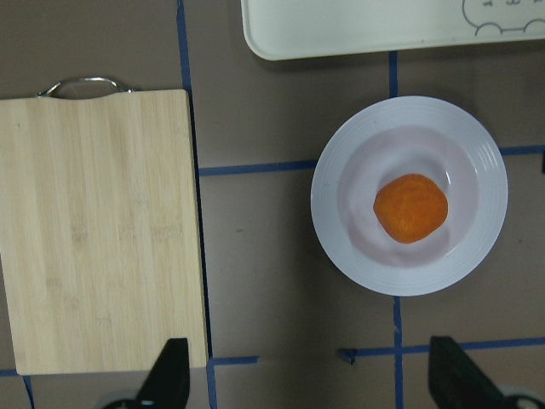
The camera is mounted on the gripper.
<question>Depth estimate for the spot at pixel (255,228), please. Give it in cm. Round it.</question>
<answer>About 48 centimeters</answer>
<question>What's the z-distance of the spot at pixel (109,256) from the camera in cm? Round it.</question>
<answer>About 48 centimeters</answer>
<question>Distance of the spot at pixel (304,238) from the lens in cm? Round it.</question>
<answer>About 48 centimeters</answer>
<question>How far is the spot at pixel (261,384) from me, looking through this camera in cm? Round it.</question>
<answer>About 49 centimeters</answer>
